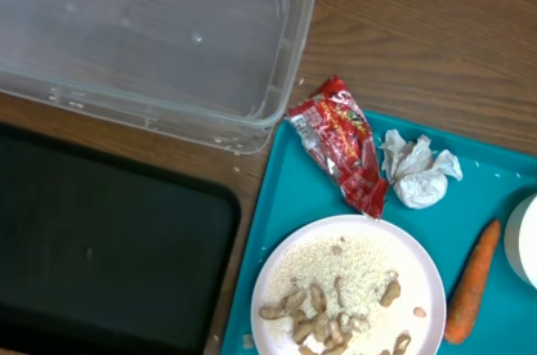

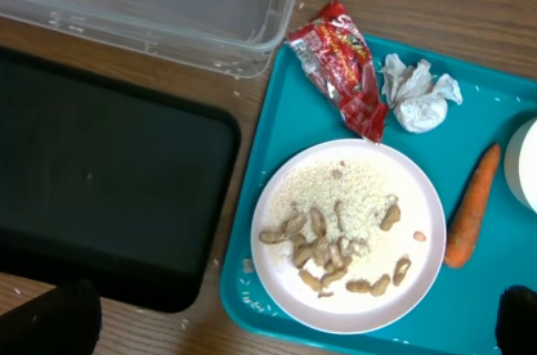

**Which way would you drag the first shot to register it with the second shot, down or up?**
Up

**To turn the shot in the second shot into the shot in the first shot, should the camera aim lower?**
No

